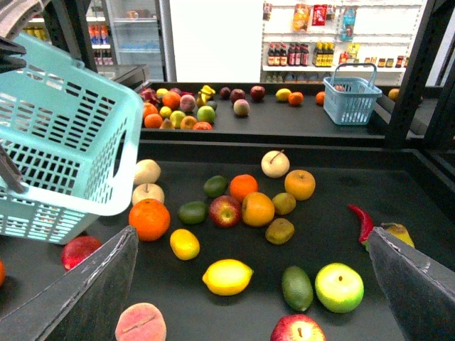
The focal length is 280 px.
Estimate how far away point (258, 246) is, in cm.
67.1
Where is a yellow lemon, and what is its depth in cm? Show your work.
Location: (227, 278)
Endpoints: (210, 266), (245, 289)
Apparent size = sqrt((245 - 210)^2 + (289 - 266)^2) = 42 px
True size ≈ 8.0 cm
Depth = focal length * true size / apparent size = 280 * 8.0 / 42 = 53.3 cm
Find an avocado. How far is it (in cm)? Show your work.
Location: (296, 288)
Endpoints: (282, 291), (312, 286)
Apparent size = sqrt((312 - 282)^2 + (291 - 286)^2) = 30 px
True size ≈ 5.7 cm
Depth = focal length * true size / apparent size = 280 * 5.7 / 30 = 53.2 cm
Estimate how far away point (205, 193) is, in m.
0.843
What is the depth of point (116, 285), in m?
0.085
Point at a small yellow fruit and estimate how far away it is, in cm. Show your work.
Location: (185, 244)
Endpoints: (177, 229), (192, 259)
Apparent size = sqrt((192 - 177)^2 + (259 - 229)^2) = 34 px
True size ≈ 7.7 cm
Depth = focal length * true size / apparent size = 280 * 7.7 / 34 = 63.4 cm
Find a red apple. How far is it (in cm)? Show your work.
Location: (298, 329)
Endpoints: (274, 327), (320, 327)
Apparent size = 320 - 274 = 46 px
True size ≈ 7.0 cm
Depth = focal length * true size / apparent size = 280 * 7.0 / 46 = 42.6 cm
